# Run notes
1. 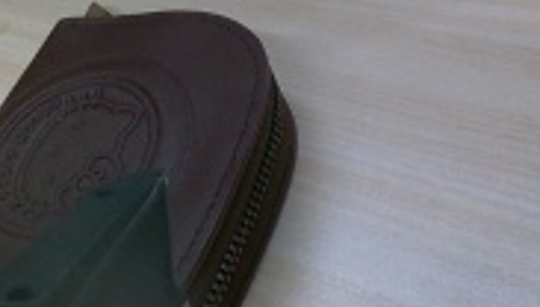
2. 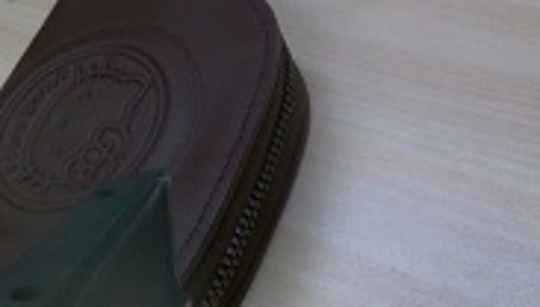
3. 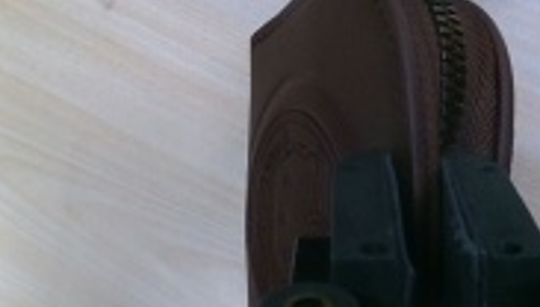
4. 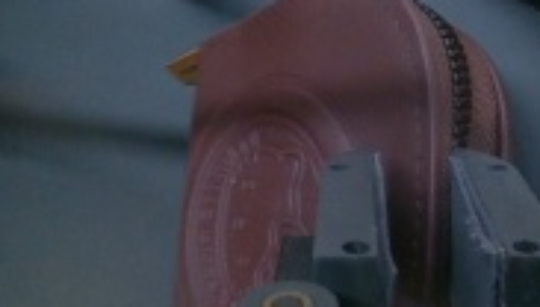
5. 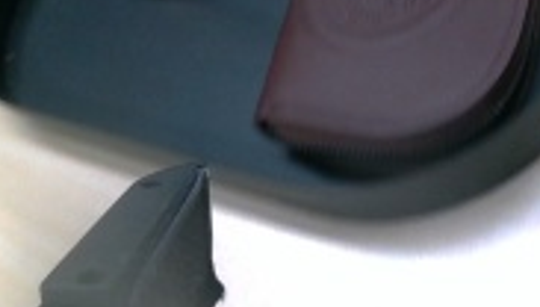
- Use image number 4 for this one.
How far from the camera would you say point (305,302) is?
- 70 millimetres
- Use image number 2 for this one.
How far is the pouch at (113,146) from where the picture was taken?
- 157 millimetres
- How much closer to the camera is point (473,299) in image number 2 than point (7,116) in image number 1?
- 50 millimetres
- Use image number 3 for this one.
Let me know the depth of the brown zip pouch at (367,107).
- 133 millimetres
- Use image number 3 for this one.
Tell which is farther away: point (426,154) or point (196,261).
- point (196,261)
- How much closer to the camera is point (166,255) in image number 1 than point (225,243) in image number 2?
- 45 millimetres
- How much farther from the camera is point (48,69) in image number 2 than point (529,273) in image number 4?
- 109 millimetres
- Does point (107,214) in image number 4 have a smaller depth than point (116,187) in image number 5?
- yes
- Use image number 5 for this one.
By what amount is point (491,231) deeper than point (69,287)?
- 110 millimetres
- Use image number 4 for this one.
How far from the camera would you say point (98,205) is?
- 206 millimetres
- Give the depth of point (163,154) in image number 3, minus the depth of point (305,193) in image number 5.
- 58 millimetres
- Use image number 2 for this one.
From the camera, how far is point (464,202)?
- 146 millimetres
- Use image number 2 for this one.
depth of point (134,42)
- 173 millimetres
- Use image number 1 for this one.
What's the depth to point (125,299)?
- 82 millimetres
